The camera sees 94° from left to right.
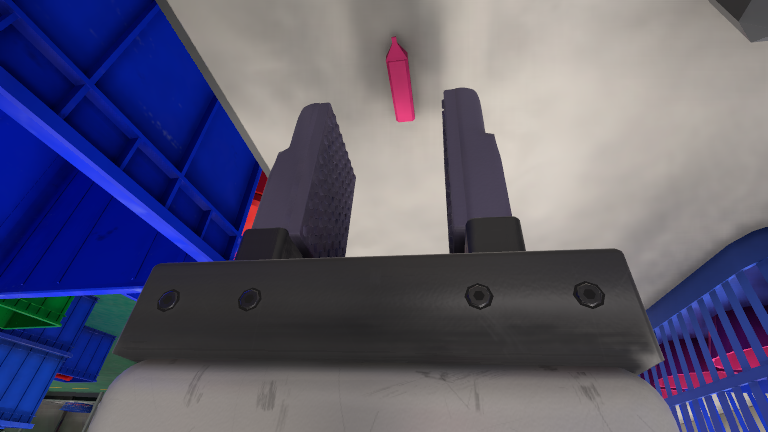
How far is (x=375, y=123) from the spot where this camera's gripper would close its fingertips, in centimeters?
3.5

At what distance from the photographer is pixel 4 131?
0.518 m

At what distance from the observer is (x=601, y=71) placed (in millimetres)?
134

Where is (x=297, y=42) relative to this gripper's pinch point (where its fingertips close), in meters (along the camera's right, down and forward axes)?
(-0.035, -0.036, 0.003)

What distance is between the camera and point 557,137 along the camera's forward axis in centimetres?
16.0

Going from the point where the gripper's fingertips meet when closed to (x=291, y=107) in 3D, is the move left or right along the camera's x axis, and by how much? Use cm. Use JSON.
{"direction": "left", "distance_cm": 4.4}

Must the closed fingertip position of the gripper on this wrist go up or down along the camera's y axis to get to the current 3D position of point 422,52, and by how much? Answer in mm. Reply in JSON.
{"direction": "up", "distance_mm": 33}

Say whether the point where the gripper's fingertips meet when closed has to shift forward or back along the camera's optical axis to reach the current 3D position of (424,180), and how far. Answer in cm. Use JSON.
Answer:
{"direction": "forward", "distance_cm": 6.0}

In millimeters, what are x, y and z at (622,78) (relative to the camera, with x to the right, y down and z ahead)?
(90, -52, 135)

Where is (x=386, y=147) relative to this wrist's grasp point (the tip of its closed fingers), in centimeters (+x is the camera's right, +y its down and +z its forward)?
(-0.2, -0.5, 4.2)

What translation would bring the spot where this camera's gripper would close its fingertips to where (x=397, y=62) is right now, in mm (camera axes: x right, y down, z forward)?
(1, -29, 3)

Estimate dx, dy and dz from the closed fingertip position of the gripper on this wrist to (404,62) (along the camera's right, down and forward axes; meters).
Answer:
(0.004, -0.029, 0.002)

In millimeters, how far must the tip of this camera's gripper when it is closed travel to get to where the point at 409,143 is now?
41

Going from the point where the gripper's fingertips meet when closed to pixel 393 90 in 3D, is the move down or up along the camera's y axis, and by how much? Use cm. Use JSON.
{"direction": "up", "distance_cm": 2.2}

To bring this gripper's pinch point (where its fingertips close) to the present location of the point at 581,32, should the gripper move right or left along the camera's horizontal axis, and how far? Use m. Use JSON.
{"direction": "right", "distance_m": 0.064}

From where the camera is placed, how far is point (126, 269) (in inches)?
17.29

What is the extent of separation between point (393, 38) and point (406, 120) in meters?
0.035

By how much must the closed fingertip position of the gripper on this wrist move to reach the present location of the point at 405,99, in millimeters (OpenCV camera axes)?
(5, -20, 15)
